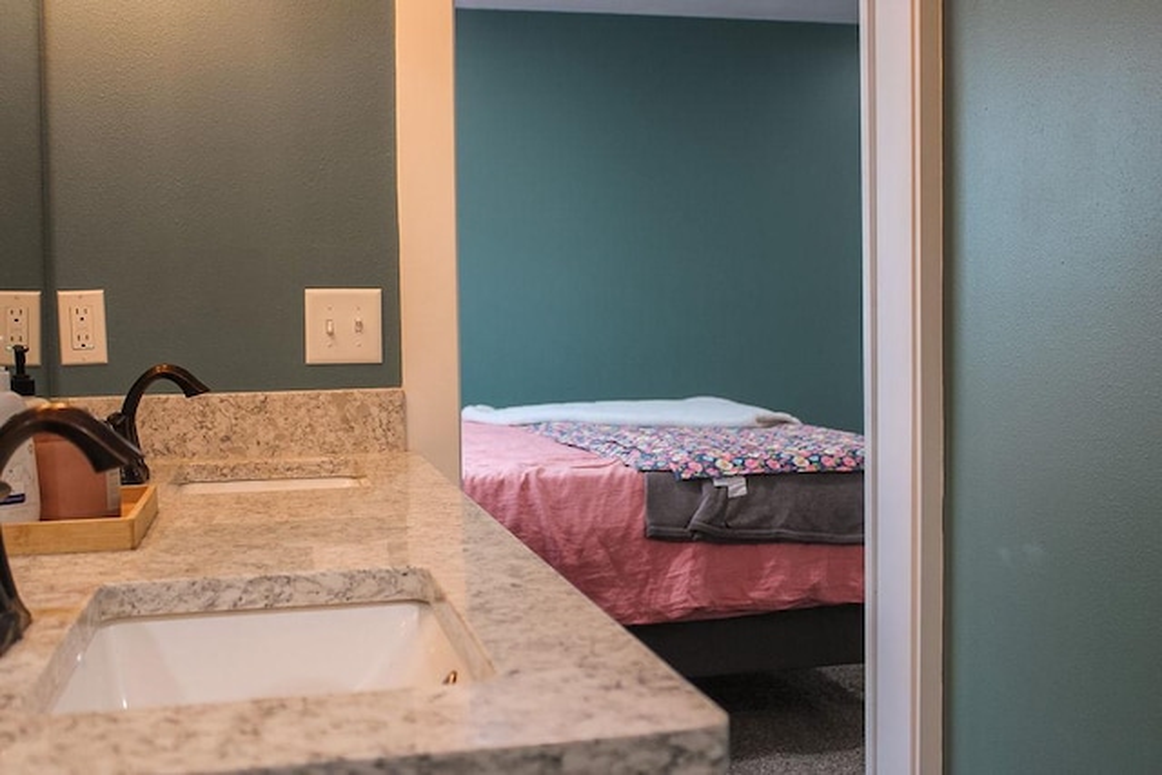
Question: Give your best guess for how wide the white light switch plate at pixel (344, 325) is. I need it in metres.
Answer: about 0.12 m

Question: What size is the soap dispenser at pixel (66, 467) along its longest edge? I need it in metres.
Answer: about 0.22 m

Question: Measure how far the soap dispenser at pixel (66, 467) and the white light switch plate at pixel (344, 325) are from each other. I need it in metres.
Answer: about 0.61 m

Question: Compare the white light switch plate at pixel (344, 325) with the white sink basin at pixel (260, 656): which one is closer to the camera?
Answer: the white sink basin

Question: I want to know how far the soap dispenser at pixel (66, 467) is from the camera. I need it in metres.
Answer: about 2.09 m

